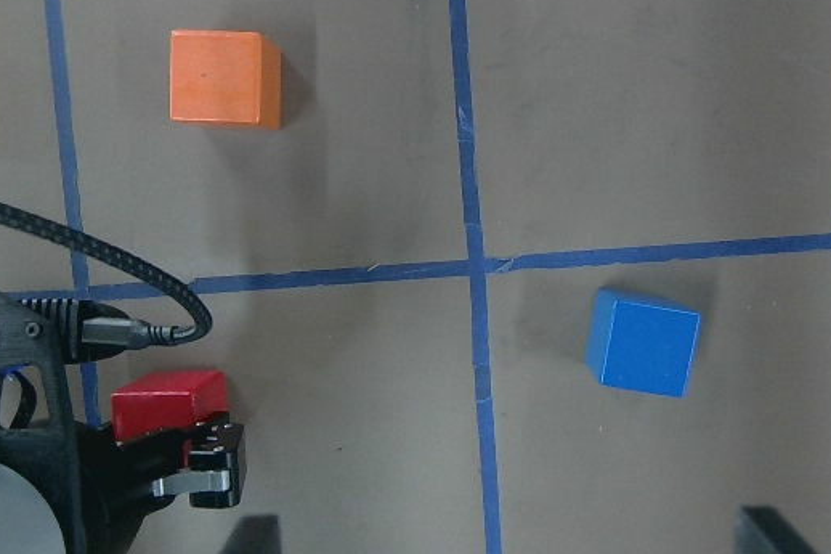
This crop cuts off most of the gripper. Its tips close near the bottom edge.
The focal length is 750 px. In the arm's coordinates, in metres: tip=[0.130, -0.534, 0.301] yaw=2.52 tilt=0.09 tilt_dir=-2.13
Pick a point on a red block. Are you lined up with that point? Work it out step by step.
Red block: at (167, 399)
Where the gripper would land: (472, 339)
Error right in the picture ≈ -0.172 m
Error up in the picture ≈ -0.022 m
Picture right, in the arm's axes = (cos(yaw), sin(yaw)) = (cos(2.52), sin(2.52)) = (-0.813, 0.582)
Picture up, in the arm's axes = (-sin(yaw), cos(yaw)) = (-0.582, -0.813)
Move = error right × picture right + error up × picture up = -0.172 × (-0.813, 0.582) + (-0.022) × (-0.582, -0.813) = (0.153, -0.082) m
Goal = tip + move = (0.130, -0.534) + (0.153, -0.082) = (0.283, -0.616) m
Length of the move = √(0.153² + (-0.082)²) = 0.174 m
Lined up (within 0.02 m)? 0.174 ≥ 0.02, so no
